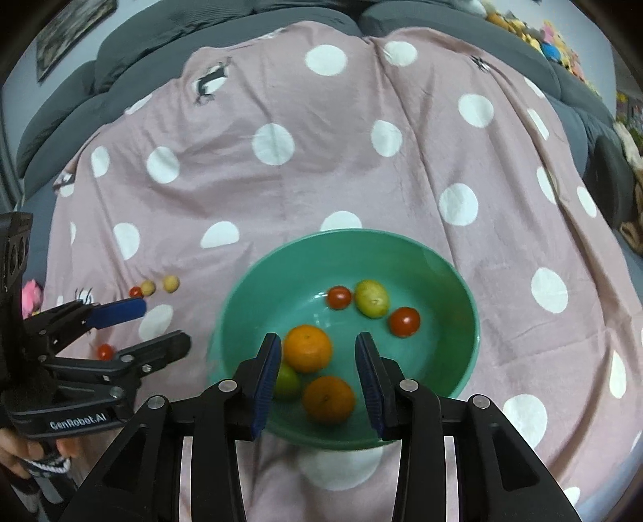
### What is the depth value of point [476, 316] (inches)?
6.1

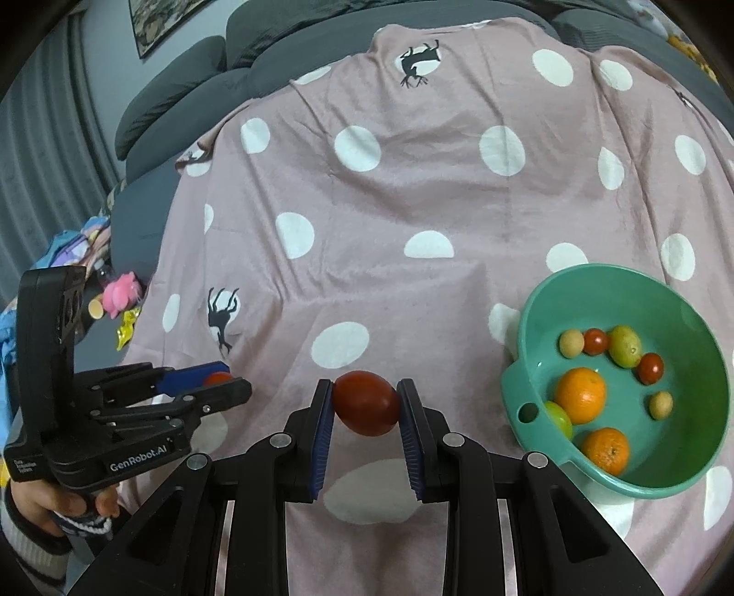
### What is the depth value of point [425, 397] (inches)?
9.3

